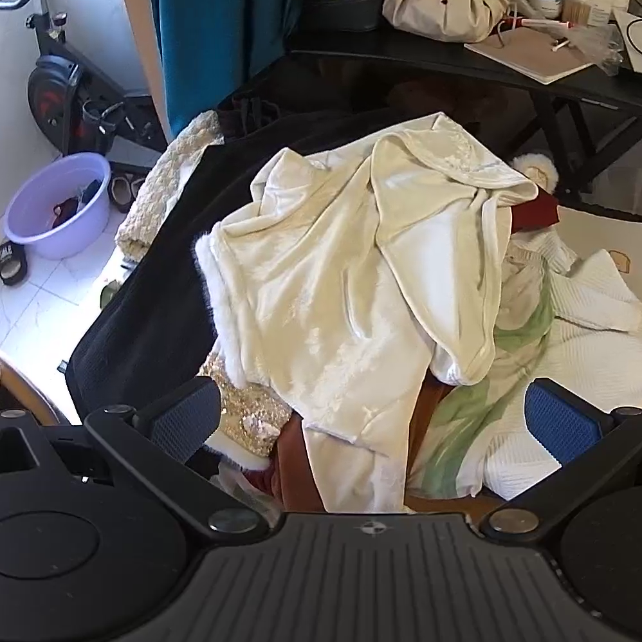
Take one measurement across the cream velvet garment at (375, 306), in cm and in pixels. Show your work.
True size ≈ 36.4 cm
Opposite edges: (229, 215), (485, 374)
Apparent size = √((485 − 229)² + (374 − 215)²) = 301 px
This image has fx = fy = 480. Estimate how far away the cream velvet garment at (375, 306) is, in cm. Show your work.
Distance = focal length × true size / apparent size = 480 × 36.4 / 301 = 58.0 cm
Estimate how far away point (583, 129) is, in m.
1.22
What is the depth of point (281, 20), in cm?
76.1
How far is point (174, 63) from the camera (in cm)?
74.9
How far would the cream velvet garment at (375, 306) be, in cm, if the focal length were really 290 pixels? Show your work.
Distance = focal length × true size / apparent size = 290 × 36.4 / 301 = 35.1 cm
